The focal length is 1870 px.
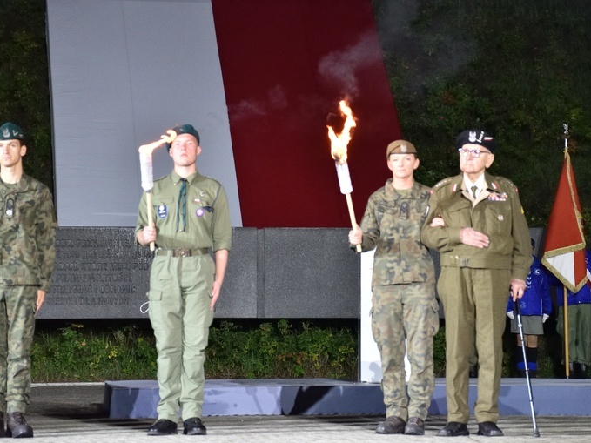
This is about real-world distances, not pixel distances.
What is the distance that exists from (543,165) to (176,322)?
1261 cm

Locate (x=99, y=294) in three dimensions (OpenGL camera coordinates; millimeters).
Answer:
(-1650, -616, -15738)

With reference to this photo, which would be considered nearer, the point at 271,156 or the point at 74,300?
the point at 74,300

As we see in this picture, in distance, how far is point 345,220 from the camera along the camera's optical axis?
17848 mm

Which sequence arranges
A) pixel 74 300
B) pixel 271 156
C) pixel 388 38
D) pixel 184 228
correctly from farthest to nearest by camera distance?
pixel 388 38 > pixel 271 156 > pixel 74 300 > pixel 184 228

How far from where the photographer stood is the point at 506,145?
21.7m

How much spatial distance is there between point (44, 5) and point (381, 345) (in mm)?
13142

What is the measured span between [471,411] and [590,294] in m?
4.76

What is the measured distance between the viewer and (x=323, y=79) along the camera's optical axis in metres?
20.0

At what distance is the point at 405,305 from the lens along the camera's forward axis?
9815 millimetres

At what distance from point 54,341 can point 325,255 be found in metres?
2.54

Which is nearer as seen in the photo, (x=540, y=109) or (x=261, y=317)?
(x=261, y=317)

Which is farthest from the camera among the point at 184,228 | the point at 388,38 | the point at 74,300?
the point at 388,38

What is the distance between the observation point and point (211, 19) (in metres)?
20.3

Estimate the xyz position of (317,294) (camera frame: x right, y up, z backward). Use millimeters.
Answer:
(188, -631, -16130)

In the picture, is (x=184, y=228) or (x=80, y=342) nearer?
(x=184, y=228)

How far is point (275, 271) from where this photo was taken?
1609 centimetres

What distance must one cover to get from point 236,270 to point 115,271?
3.43 ft

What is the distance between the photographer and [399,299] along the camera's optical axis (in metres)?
9.83

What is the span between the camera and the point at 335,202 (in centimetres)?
1815

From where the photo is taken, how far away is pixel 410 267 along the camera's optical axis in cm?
977

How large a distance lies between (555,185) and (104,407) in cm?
1052

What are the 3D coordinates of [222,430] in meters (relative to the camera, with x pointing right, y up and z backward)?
(-0.39, -1.10, -9.87)
